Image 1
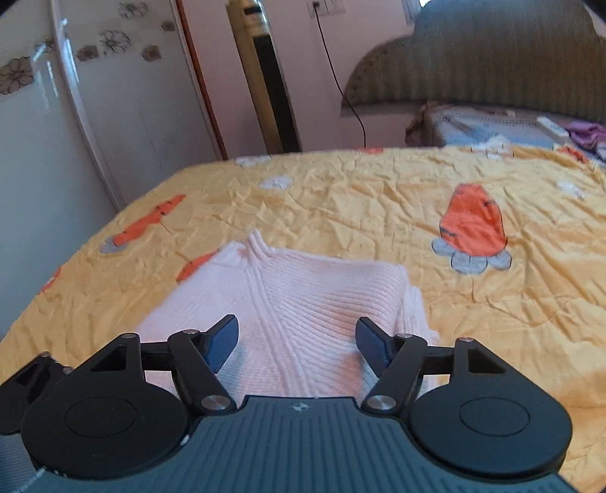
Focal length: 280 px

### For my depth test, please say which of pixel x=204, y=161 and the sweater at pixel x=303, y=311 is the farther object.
pixel x=204, y=161

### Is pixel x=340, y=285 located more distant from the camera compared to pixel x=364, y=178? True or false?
false

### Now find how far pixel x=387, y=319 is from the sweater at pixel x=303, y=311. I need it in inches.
2.3 in

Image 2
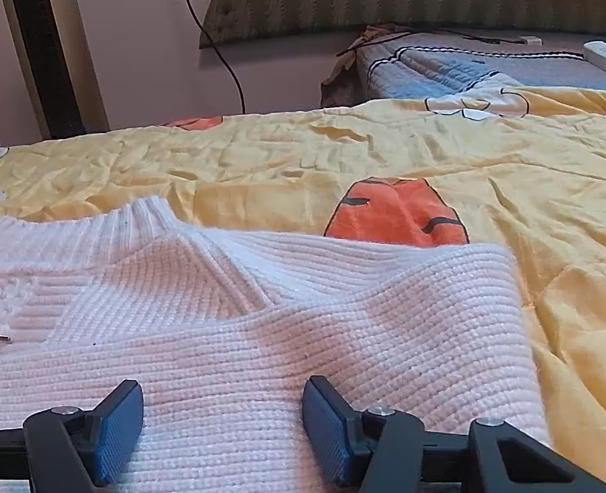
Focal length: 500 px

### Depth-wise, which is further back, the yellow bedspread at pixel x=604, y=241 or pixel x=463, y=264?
the yellow bedspread at pixel x=604, y=241

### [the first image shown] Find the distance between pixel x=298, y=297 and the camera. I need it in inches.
8.5 in

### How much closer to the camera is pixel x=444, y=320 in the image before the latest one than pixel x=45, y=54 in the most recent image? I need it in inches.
20.7 in

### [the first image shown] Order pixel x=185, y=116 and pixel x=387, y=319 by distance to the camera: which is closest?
pixel x=387, y=319

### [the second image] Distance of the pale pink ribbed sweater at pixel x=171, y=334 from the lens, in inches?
7.5 in

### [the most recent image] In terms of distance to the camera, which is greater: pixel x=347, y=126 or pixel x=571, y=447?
pixel x=347, y=126

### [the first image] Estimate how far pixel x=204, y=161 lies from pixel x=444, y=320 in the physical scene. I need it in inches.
57.9 in

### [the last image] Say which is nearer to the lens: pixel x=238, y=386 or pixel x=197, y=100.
pixel x=238, y=386

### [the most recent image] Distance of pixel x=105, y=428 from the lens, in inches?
3.8 in

